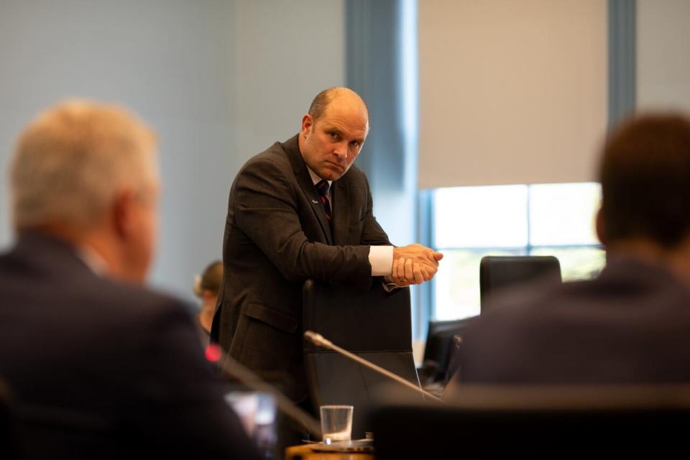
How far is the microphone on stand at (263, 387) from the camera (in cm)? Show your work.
Endpoints: (206, 347), (321, 431)
Real size ~ 24.0 cm
Size in pixels = sqrt((321 - 206)**2 + (431 - 347)**2) = 142 px
Focal length ~ 1950 px
Depth = focal length * real size / size in pixels = 1950 * 24.0 / 142 = 329.6 cm
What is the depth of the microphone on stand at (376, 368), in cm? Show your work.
Endpoints: (303, 333), (440, 400)
Real size ~ 34.3 cm
Size in pixels = sqrt((440 - 303)**2 + (400 - 333)**2) = 153 px
Depth = focal length * real size / size in pixels = 1950 * 34.3 / 153 = 437.2 cm
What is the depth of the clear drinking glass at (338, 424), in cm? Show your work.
Endpoints: (330, 405), (330, 444)
Real size ~ 9.2 cm
Size in pixels = 444 - 405 = 39 px
Depth = focal length * real size / size in pixels = 1950 * 9.2 / 39 = 460.0 cm
